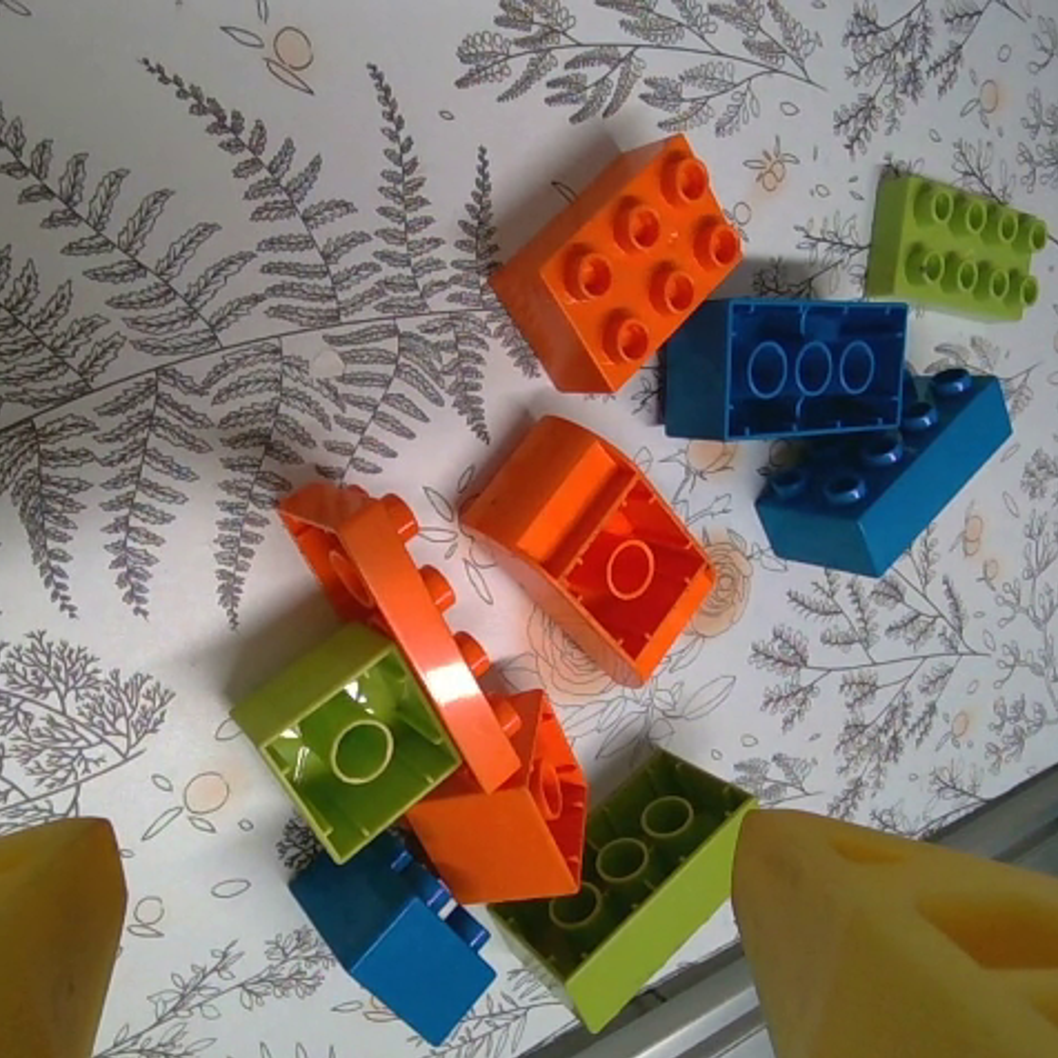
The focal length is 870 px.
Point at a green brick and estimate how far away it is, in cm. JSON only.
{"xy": [343, 723], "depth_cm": 16.3}
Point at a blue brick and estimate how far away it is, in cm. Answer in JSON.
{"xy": [861, 494], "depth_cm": 21.2}
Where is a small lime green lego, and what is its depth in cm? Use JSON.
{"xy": [950, 250], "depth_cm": 24.3}
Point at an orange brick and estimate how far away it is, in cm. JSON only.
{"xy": [643, 245], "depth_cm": 17.7}
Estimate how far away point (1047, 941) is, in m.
0.068
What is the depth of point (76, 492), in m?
0.154
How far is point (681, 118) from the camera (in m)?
0.204
